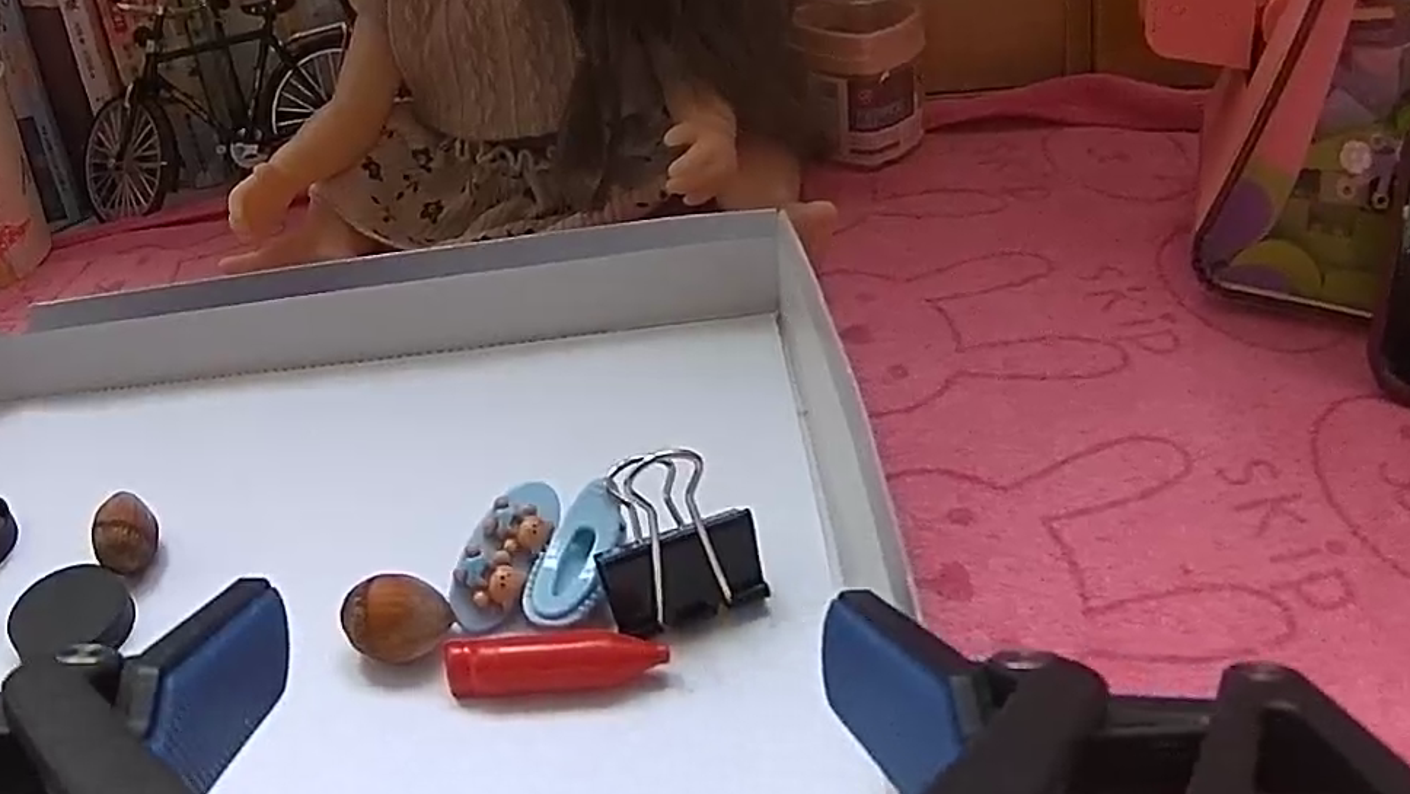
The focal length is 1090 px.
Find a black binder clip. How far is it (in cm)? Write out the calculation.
Pixel: (688, 564)
Endpoints: (597, 561), (750, 513)
Size in pixels = √((750 - 597)² + (561 - 513)²) = 160 px
True size ≈ 3.3 cm
Depth = focal length × true size / size in pixels = 1090 × 3.3 / 160 = 22.5 cm
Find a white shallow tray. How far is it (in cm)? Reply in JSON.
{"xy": [315, 431], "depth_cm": 30.9}
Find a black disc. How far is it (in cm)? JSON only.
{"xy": [80, 603], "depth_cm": 24.5}
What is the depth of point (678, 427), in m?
0.284
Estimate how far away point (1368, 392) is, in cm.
24.3
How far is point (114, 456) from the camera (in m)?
0.314
